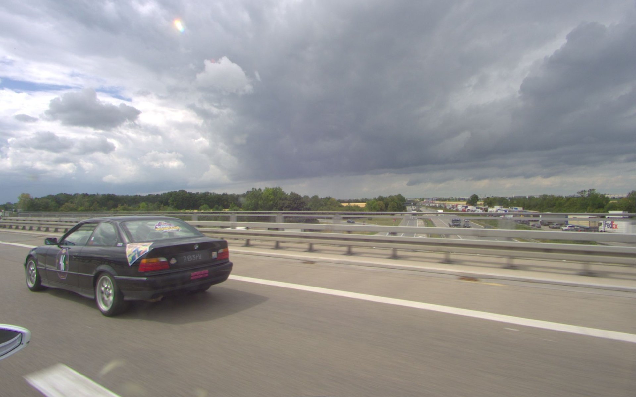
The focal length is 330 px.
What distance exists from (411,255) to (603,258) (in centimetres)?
394

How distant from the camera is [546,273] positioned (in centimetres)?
678

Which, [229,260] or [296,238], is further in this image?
[296,238]

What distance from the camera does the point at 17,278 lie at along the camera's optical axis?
6.88m

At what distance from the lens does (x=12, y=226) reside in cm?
2384

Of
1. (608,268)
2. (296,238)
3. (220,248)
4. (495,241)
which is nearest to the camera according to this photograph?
(220,248)

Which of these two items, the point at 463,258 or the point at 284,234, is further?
the point at 284,234

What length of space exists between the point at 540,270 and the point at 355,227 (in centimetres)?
435

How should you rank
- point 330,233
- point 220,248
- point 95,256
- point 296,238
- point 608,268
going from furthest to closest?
point 330,233 > point 296,238 > point 608,268 > point 95,256 > point 220,248

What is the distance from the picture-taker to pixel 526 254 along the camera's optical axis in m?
6.79

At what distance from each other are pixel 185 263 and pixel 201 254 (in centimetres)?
24

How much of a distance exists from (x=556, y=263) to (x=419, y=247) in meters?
3.07

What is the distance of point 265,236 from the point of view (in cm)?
1062

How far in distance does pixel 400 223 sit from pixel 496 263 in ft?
8.69

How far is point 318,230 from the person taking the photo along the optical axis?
11.0 m

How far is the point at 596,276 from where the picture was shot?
6.32 metres

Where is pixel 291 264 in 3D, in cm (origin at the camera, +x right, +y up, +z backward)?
(-69, -150, -846)

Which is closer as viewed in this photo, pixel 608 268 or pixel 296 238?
pixel 608 268

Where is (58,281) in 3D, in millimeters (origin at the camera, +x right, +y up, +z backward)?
(-4322, -1237, -5416)

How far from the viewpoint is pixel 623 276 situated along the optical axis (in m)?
6.37

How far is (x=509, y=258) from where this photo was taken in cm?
717

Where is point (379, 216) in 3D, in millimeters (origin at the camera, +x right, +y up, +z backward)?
(1862, -349, -9881)

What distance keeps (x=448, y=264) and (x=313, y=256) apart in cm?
358
